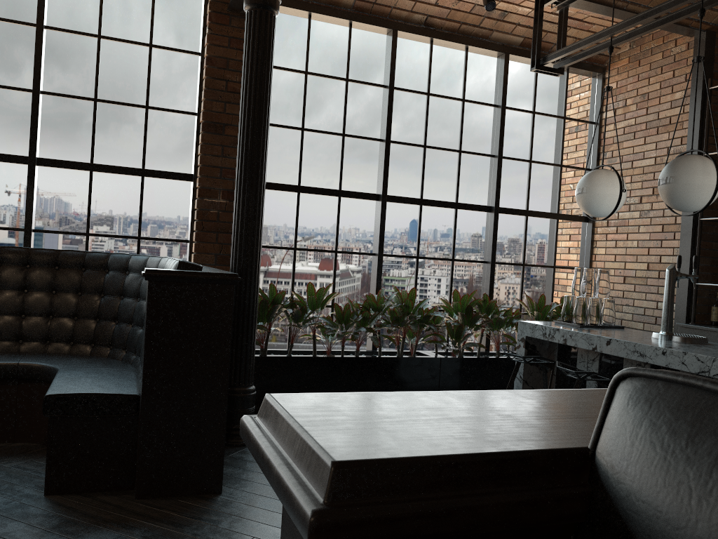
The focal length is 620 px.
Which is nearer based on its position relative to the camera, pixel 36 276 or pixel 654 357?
pixel 654 357

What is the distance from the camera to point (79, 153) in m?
4.94

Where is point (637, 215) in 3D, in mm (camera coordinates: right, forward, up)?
(2737, 6122, 528)

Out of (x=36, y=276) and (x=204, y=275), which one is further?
(x=36, y=276)

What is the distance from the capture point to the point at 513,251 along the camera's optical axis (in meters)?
6.42

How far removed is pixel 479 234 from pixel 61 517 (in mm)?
4530

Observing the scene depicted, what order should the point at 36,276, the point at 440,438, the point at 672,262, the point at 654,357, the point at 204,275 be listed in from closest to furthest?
the point at 440,438 < the point at 204,275 < the point at 654,357 < the point at 36,276 < the point at 672,262

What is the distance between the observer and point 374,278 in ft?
19.2

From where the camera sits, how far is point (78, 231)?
4.96 metres

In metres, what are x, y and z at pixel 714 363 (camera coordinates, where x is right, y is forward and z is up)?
(1.76, 3.07, -0.47)

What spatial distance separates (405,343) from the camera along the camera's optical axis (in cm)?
572

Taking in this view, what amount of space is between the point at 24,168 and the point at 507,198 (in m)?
4.40

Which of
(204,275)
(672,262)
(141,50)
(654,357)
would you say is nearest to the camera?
(204,275)

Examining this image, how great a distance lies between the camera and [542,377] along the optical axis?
15.0ft

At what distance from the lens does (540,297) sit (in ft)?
20.0

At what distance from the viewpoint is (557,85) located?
6536mm

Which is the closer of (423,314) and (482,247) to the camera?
(423,314)

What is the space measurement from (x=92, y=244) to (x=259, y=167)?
1.78m

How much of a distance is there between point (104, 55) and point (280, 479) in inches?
211

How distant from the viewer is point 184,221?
525cm

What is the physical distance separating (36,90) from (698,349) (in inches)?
191

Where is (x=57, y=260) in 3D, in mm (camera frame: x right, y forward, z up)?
(-2131, 4389, 67)

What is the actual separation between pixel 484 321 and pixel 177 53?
3569 millimetres
